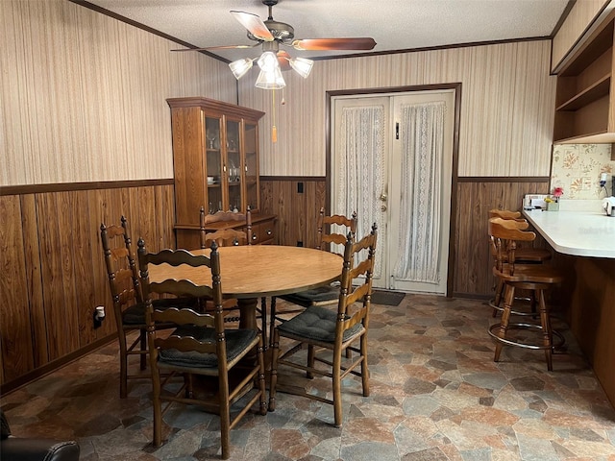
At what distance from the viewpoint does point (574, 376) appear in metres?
2.90

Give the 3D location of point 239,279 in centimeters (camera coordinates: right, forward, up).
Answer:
(-37, 248, -27)

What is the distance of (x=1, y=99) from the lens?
105 inches

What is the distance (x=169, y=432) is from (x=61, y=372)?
1187 millimetres

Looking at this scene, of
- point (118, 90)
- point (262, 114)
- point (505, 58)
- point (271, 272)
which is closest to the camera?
point (271, 272)

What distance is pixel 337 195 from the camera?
16.6ft

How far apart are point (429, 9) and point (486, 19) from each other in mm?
611

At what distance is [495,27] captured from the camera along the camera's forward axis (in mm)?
3879

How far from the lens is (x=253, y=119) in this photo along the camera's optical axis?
4.98 meters

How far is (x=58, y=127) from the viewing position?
3.04 metres

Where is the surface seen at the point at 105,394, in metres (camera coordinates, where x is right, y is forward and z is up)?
(-1.23, 2.76, -1.00)

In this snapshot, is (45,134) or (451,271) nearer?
(45,134)

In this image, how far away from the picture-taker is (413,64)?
4.55 metres

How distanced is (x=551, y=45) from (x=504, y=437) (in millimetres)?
3535

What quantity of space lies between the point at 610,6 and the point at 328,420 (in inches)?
112

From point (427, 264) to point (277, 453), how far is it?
3071mm

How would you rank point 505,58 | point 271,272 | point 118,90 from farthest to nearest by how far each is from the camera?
point 505,58
point 118,90
point 271,272

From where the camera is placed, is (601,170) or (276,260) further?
(601,170)

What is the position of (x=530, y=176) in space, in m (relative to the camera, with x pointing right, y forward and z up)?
(2.14, 4.33, 0.52)

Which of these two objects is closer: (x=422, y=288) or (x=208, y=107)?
(x=208, y=107)

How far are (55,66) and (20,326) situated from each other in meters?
1.70

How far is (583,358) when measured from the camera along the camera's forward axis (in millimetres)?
3137

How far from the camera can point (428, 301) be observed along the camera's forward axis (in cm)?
459
